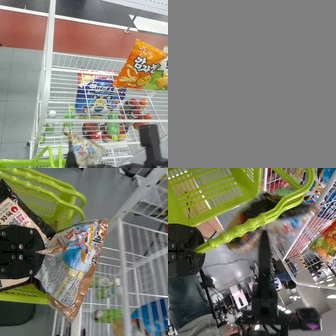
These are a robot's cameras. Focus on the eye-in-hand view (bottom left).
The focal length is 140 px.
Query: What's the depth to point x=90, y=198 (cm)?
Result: 171.5 cm
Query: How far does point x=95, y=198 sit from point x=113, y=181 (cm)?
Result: 52.3 cm
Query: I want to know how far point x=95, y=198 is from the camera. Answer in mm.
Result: 1748 mm
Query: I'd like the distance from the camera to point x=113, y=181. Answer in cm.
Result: 200.3 cm
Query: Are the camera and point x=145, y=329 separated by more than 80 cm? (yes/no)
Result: no
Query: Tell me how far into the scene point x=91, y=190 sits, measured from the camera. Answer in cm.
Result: 177.6 cm
